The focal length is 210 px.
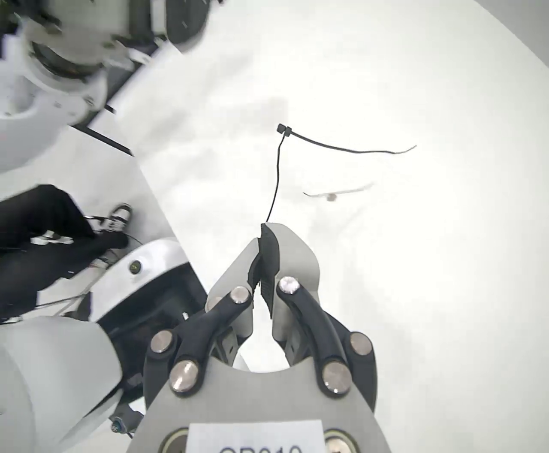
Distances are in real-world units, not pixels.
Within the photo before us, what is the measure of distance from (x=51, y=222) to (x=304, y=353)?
3.212 ft

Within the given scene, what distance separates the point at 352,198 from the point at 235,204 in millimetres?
177

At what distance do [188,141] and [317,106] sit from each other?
0.746ft

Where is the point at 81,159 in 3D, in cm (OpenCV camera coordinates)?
(-112.1, -38.3, 122.3)

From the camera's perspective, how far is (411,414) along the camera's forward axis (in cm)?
24.0

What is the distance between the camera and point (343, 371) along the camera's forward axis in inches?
2.15

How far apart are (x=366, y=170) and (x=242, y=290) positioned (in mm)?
269

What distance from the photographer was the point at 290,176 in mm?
312

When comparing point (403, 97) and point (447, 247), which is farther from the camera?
point (403, 97)

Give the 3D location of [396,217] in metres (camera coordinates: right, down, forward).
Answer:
(0.175, -0.006, 0.268)

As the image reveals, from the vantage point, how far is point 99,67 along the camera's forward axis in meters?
0.179

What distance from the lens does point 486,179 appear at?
240 mm

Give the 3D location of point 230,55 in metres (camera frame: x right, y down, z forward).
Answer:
(-0.061, -0.301, 0.360)

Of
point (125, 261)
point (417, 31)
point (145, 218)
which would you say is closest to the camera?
point (417, 31)

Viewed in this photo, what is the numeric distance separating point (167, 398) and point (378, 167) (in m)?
0.316

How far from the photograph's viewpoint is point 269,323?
11.85 inches

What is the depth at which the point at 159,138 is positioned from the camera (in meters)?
0.385

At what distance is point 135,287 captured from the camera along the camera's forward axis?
606mm

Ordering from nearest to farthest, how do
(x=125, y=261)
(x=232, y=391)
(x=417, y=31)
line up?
(x=232, y=391) → (x=417, y=31) → (x=125, y=261)

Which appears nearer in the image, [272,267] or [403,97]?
[272,267]

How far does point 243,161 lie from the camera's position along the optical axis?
335 mm

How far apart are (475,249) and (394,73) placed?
0.268 metres

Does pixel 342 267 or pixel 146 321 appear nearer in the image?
pixel 342 267
